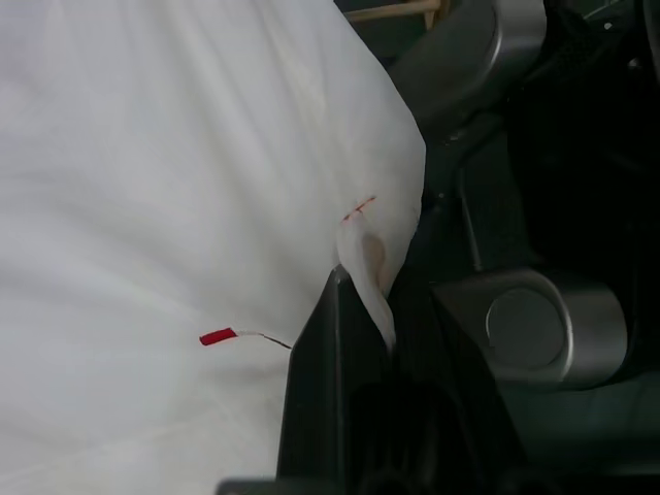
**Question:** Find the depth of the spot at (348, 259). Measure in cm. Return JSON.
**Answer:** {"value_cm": 7.7}

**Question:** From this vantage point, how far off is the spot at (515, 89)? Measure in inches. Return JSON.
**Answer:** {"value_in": 13.0}

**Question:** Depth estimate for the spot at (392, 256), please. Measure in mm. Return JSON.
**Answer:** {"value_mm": 83}

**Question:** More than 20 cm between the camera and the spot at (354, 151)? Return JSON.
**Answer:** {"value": false}

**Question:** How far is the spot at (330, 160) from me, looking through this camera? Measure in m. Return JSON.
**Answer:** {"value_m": 0.106}

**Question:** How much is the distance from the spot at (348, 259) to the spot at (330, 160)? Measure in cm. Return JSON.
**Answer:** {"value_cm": 3.8}

